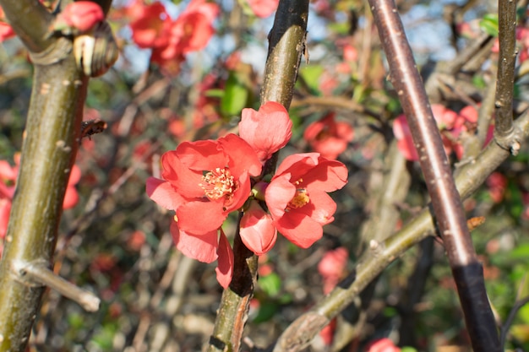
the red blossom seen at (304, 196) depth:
12 in
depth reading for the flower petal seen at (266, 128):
11 in
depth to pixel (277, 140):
11 in
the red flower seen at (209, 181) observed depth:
12 in
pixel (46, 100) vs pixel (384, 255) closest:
Pixel (46, 100)
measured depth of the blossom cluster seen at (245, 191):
11 in
